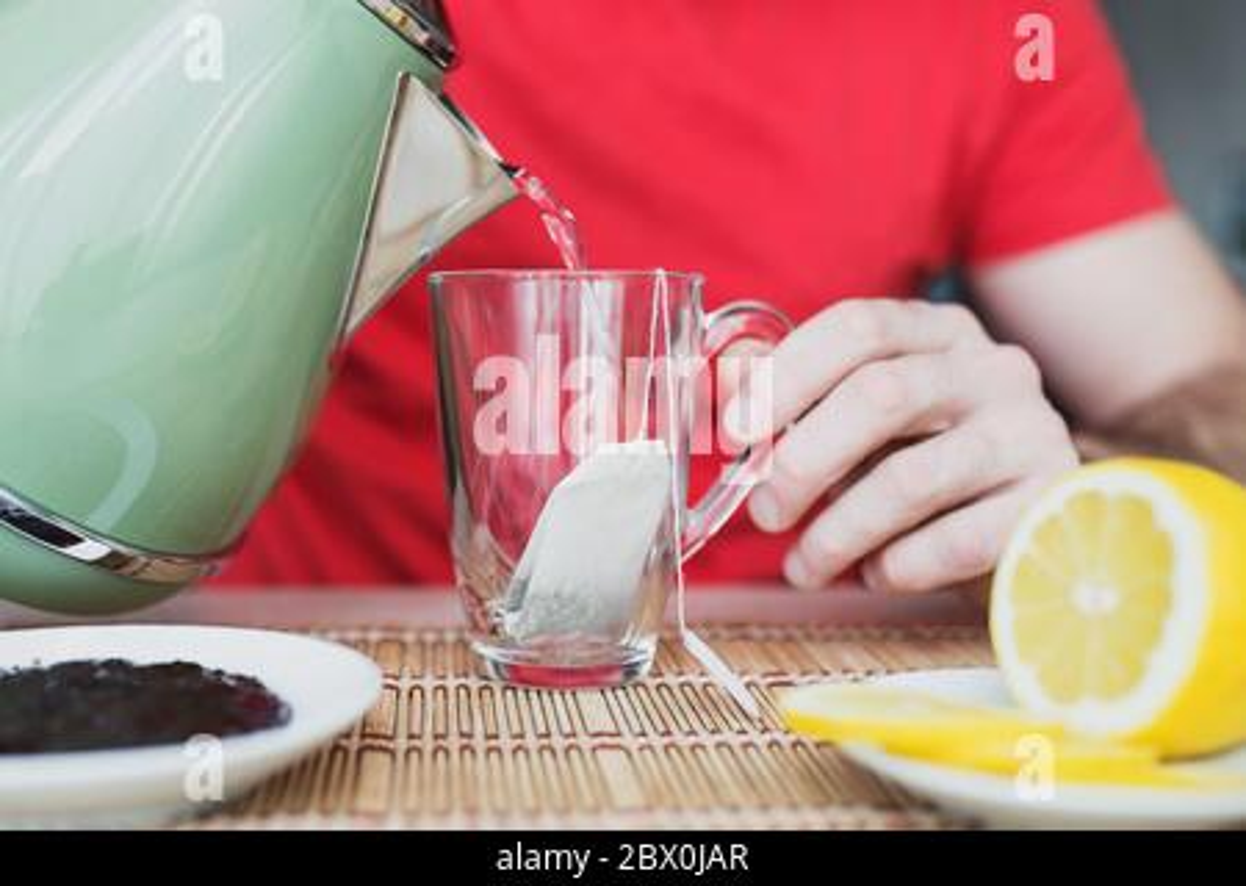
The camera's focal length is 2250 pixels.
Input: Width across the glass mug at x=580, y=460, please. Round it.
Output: Roughly 11cm
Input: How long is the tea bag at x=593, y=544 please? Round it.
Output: Roughly 6cm
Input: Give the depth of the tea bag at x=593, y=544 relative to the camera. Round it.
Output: Roughly 60cm
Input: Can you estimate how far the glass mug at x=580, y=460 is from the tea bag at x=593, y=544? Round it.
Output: Roughly 2cm
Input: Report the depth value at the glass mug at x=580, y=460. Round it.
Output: Roughly 59cm
